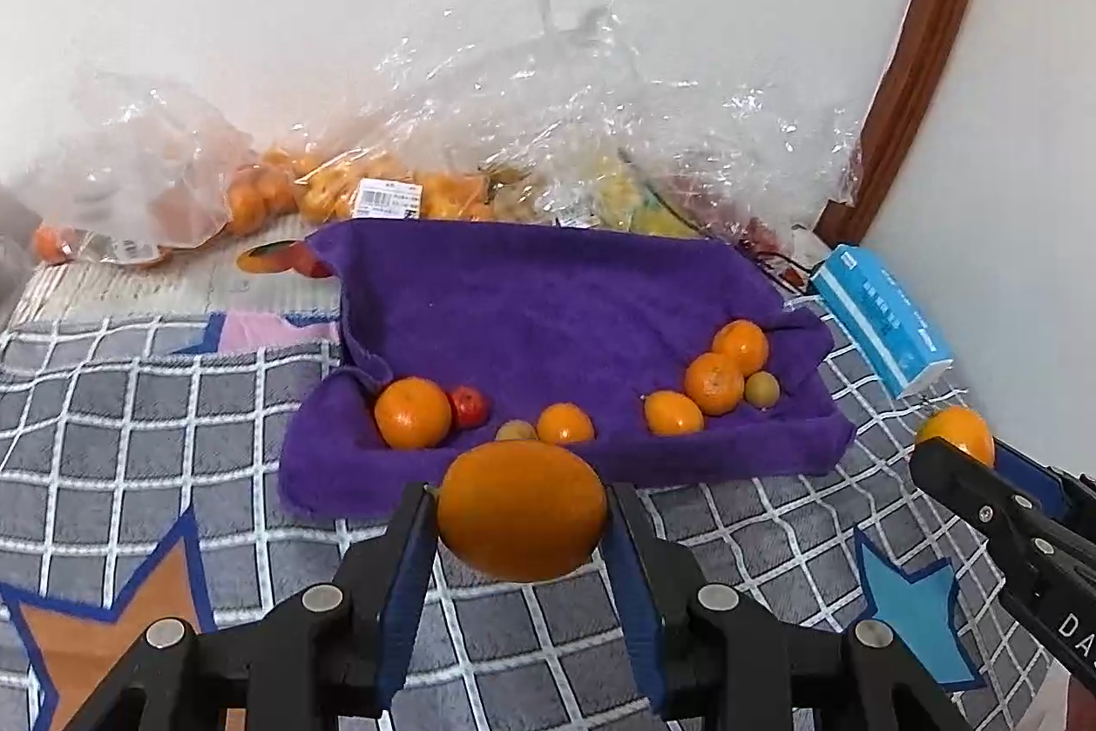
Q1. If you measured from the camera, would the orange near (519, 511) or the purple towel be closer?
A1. The orange.

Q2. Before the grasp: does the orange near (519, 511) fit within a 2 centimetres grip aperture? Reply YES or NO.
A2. NO.

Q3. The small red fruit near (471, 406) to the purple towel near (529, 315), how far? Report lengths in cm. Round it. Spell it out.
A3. Eleven centimetres.

